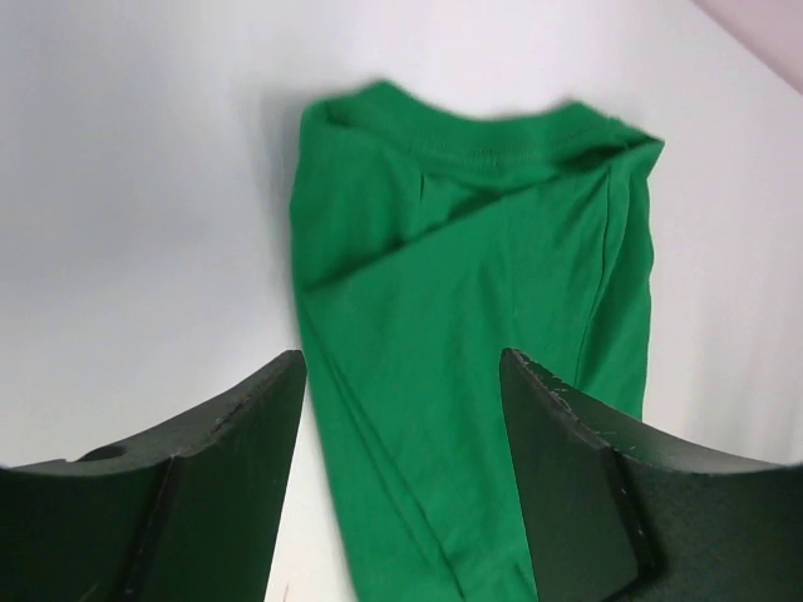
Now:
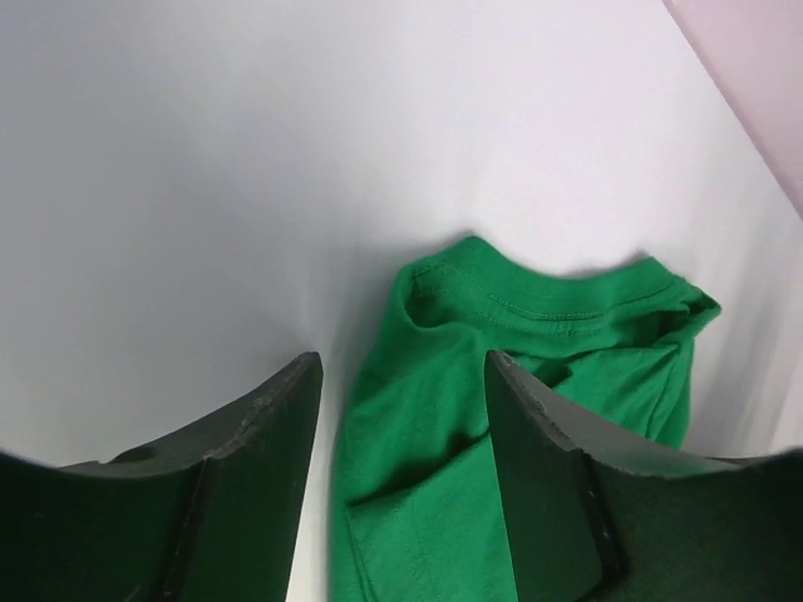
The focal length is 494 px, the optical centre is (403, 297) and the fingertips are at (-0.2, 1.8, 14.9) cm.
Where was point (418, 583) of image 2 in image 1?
[379, 365]
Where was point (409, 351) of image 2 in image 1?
[329, 164]
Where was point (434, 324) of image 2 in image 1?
[356, 152]
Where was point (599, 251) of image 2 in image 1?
[523, 96]
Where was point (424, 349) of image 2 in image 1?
[341, 161]
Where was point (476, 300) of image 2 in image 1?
[394, 135]
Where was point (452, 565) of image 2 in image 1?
[410, 355]
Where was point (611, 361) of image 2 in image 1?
[549, 193]
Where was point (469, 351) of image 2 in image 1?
[387, 168]
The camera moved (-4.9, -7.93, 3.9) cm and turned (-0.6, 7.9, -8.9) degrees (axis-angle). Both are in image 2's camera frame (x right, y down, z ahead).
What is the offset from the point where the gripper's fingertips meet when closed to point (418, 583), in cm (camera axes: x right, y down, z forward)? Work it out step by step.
Match in image 1: (379, 365)
Lens distortion: small
Corrected for the turn = (379, 365) rotated by (0.6, -7.9, 8.9) degrees = (300, 351)
Shift in y = 351 − 583 = -232 px
Pixels from centre = 351 − 297 = 54 px
Depth = (focal length × move down − pixels from centre × move ahead) ÷ shift = (494 × (-7.93) − 54 × 3.9) ÷ (-232) = (-3917.42 − 210.6) ÷ (-232) = -4128.02 ÷ (-232) = 17.8 cm
Right of the camera ≈ 0.5 cm
Down from the camera ≈ 10.5 cm
Offset = (right, down, depth) − fingertips = (0.5, 10.5, 17.8) − (-0.2, 1.8, 14.9) = (0.7, 8.7, 2.9) cm
Between the fingers? no
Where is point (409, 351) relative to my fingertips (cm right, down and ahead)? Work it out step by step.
Match in image 1: (329, 164)
Lens distortion: small
Corrected for the turn = (329, 164) rotated by (0.6, -7.9, 8.9) degrees = (280, 139)
Shift in y = 139 − 351 = -212 px
Pixels from centre = 139 − 297 = -158 px
Depth = (focal length × move down − pixels from centre × move ahead) ÷ shift = (494 × (-7.93) − (-158) × 3.9) ÷ (-212) = (-3917.42 − (-616.2)) ÷ (-212) = -3301.22 ÷ (-212) = 15.6 cm
Right of the camera = (x − centre x) × depth ÷ focal length = (409 − 403) × 15.6 ÷ 494 = 0.2 cm
Down from the camera = (y − centre y) × depth ÷ focal length = (351 − 297) × 15.6 ÷ 494 = 1.7 cm
Offset = (right, down, depth) − fingertips = (0.2, 1.7, 15.6) − (-0.2, 1.8, 14.9) = (0.4, -0.1, 0.7) cm
Between the fingers? yes
